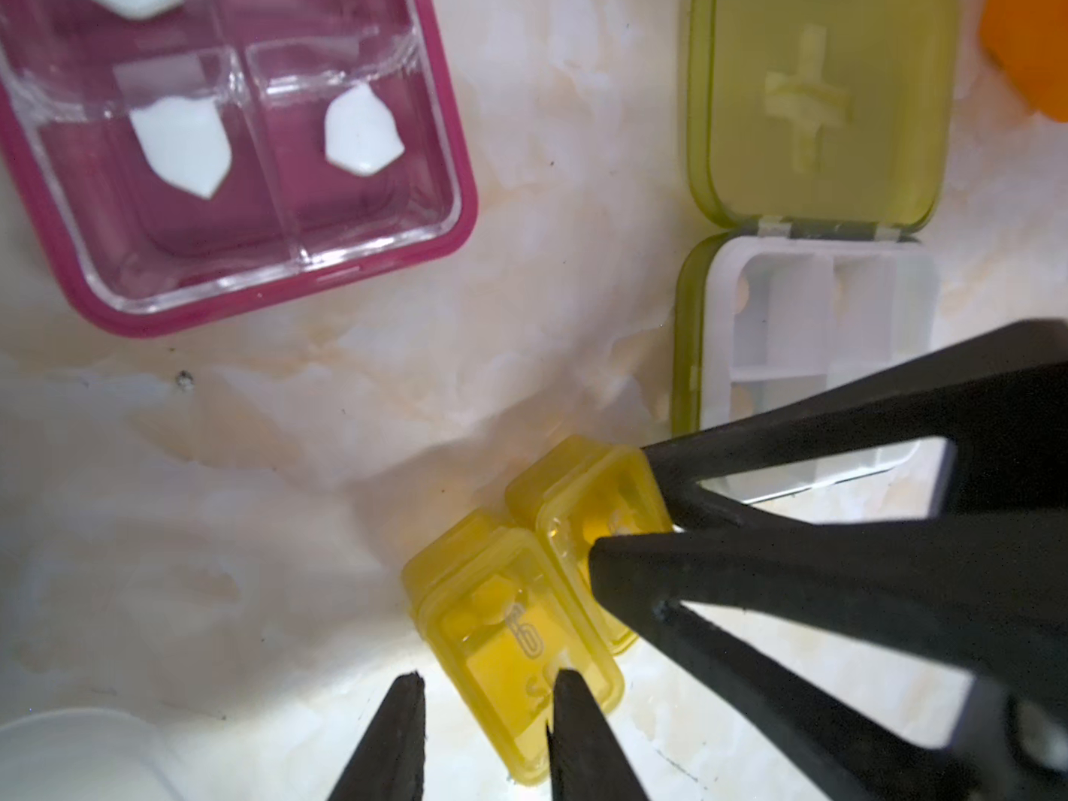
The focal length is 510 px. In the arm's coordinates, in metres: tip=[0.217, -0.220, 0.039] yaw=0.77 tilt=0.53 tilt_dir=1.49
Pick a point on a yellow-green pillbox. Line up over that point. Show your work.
Yellow-green pillbox: pixel (809, 354)
Where the gripper would land: (474, 702)
Gap right in the picture ~ 0.106 m
Gap up in the picture ~ 0.062 m
Picture right, in the arm's axes = (cos(yaw), sin(yaw)) = (cos(0.77), sin(0.77)) = (0.718, 0.696)
Picture up, in the arm's axes = (-sin(yaw), cos(yaw)) = (-0.696, 0.718)
Move = gap right * picture right + gap up * picture up = 0.106 * (0.718, 0.696) + 0.062 * (-0.696, 0.718) = (0.033, 0.118) m
Target = tip + move = (0.217, -0.220) + (0.033, 0.118) = (0.250, -0.102) m
Length of the move = sqrt(0.033**2 + 0.118**2) = 0.123 m
Lined up before the move (within 0.02 m)? 0.123 >= 0.02, so no
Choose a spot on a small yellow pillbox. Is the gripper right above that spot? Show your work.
Small yellow pillbox: pixel (497, 612)
Where the gripper would land: (474, 702)
Gap right in the picture ~ 0.005 m
Gap up in the picture ~ 0.016 m
Picture right, in the arm's axes = (cos(yaw), sin(yaw)) = (cos(0.77), sin(0.77)) = (0.718, 0.696)
Picture up, in the arm's axes = (-sin(yaw), cos(yaw)) = (-0.696, 0.718)
Move = gap right * picture right + gap up * picture up = 0.005 * (0.718, 0.696) + 0.016 * (-0.696, 0.718) = (-0.008, 0.015) m
Target = tip + move = (0.217, -0.220) + (-0.008, 0.015) = (0.209, -0.205) m
Length of the move = sqrt((-0.008)**2 + 0.015**2) = 0.017 m
Lined up (within 0.02 m)? 0.017 < 0.02, so yes
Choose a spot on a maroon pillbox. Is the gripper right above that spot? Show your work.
Maroon pillbox: pixel (223, 143)
Where the gripper would land: (474, 702)
Gap right in the picture ~ -0.038 m
Gap up in the picture ~ 0.094 m
Picture right, in the arm's axes = (cos(yaw), sin(yaw)) = (cos(0.77), sin(0.77)) = (0.718, 0.696)
Picture up, in the arm's axes = (-sin(yaw), cos(yaw)) = (-0.696, 0.718)
Move = gap right * picture right + gap up * picture up = -0.038 * (0.718, 0.696) + 0.094 * (-0.696, 0.718) = (-0.093, 0.041) m
Target = tip + move = (0.217, -0.220) + (-0.093, 0.041) = (0.124, -0.179) m
Length of the move = sqrt((-0.093)**2 + 0.041**2) = 0.102 m
Lined up (within 0.02 m)? 0.102 >= 0.02, so no
